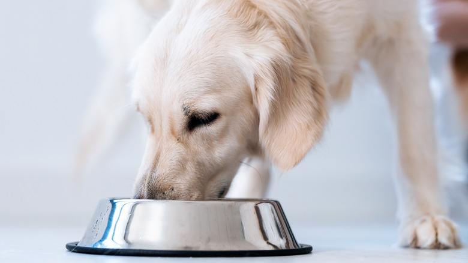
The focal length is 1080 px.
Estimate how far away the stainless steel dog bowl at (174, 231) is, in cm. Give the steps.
Endpoints: (66, 245), (311, 246)
Physical size ≈ 22.9 cm
Apparent size = √((311 − 66)² + (246 − 245)²) = 245 px
Depth = focal length × physical size ÷ apparent size = 1080 × 22.9 ÷ 245 = 100.9 cm
